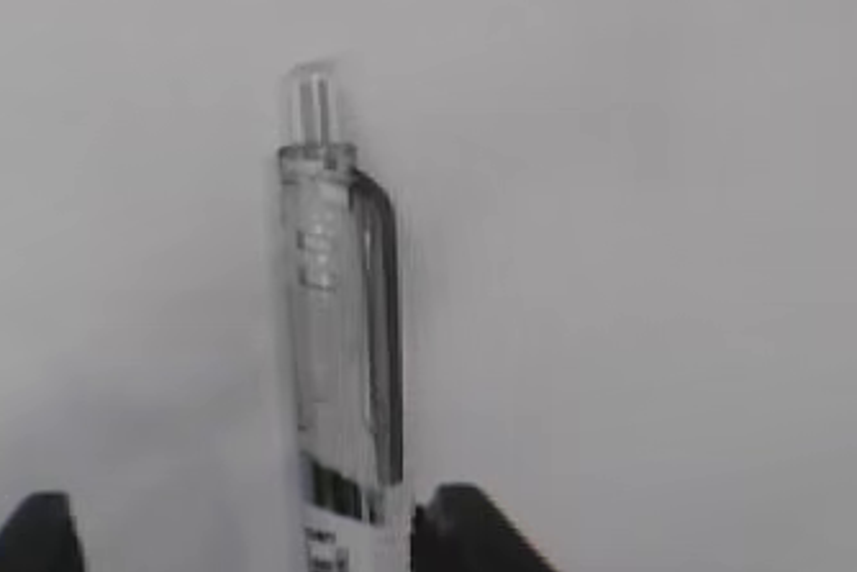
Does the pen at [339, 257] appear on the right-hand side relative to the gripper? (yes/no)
Yes
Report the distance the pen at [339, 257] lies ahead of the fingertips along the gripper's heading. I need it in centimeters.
6.5 cm
